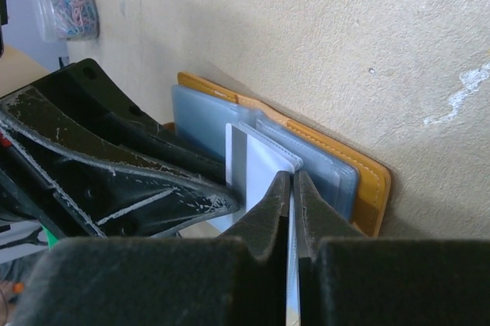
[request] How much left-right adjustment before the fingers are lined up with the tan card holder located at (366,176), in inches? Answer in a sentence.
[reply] Taken left-right from the claw, the tan card holder located at (366,176) is located 1 inch to the right.
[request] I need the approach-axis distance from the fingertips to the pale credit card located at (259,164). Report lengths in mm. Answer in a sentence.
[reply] The forward offset of the pale credit card located at (259,164) from the gripper's fingertips along the approach axis is 14 millimeters.
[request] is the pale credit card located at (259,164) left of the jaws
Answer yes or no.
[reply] Yes.
